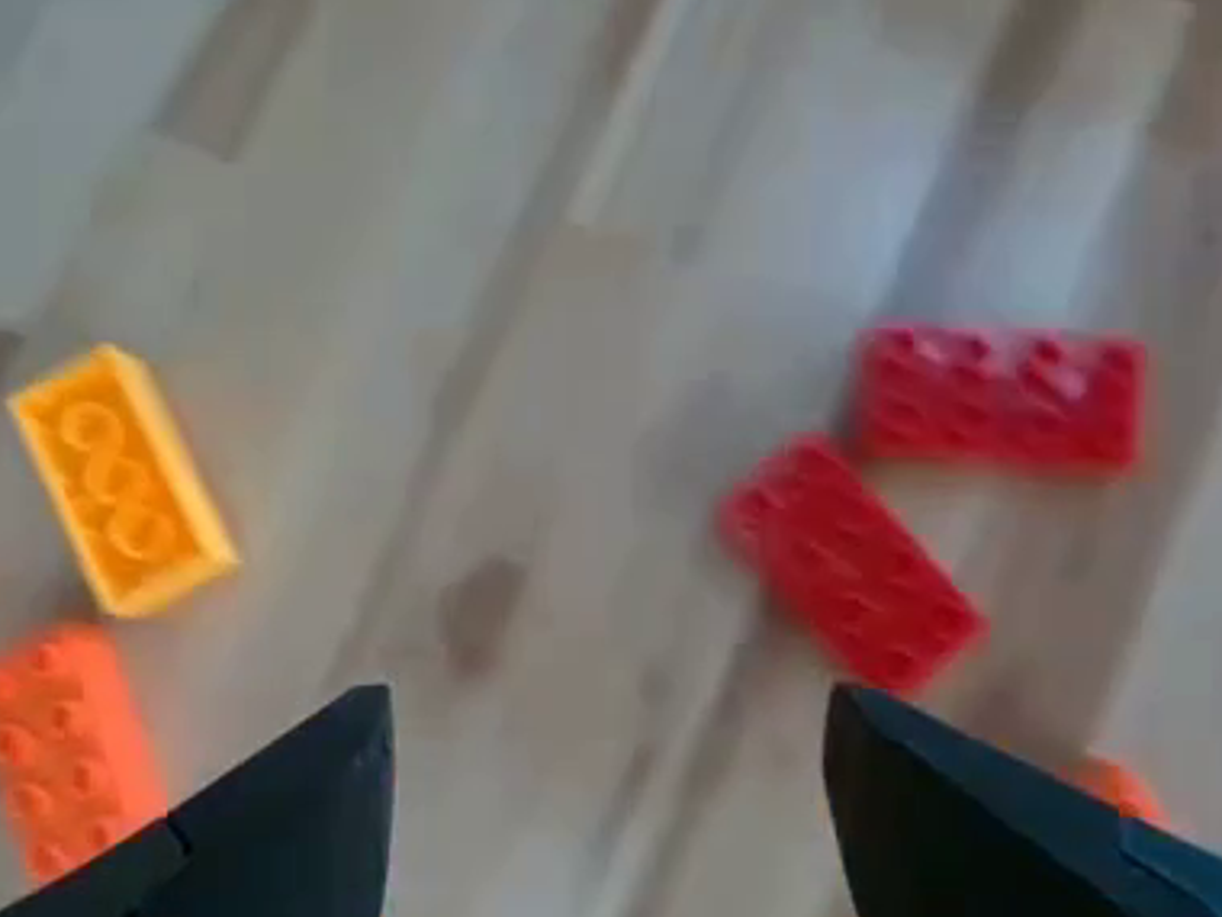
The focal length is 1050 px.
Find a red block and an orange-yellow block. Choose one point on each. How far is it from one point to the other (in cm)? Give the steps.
Red block: pixel (857, 577), depth ≈ 24.6 cm
Orange-yellow block: pixel (98, 423), depth ≈ 27.4 cm
Difference across the image ≈ 19.5 cm
Depth difference = 27.4 - 24.6 = 2.8 cm
Total distance = sqrt(difference across the image^2 + depth difference^2) = sqrt(19.5^2 + 2.8^2) = 19.7 cm
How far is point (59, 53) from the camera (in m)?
0.307
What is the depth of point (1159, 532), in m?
0.255
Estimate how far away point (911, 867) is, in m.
0.087
